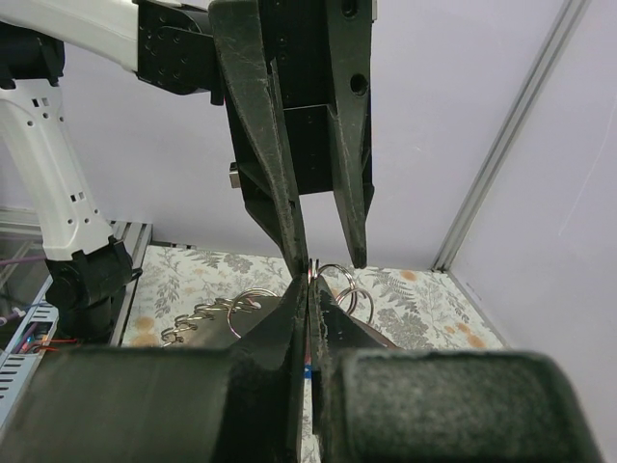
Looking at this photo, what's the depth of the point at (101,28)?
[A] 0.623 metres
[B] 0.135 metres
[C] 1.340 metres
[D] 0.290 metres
[D] 0.290 metres
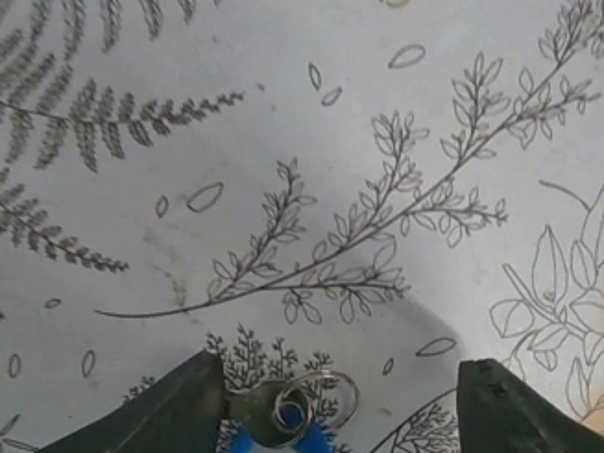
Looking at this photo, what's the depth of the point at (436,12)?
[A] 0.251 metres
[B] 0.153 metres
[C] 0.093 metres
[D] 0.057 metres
[B] 0.153 metres
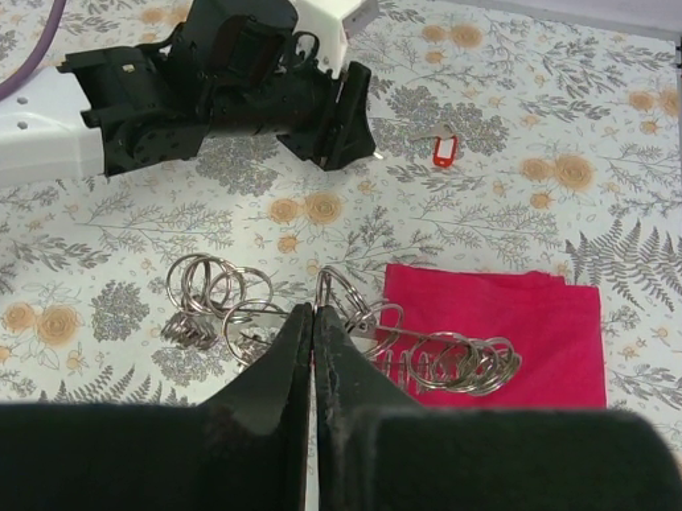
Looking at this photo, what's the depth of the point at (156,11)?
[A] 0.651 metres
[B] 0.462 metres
[A] 0.651 metres
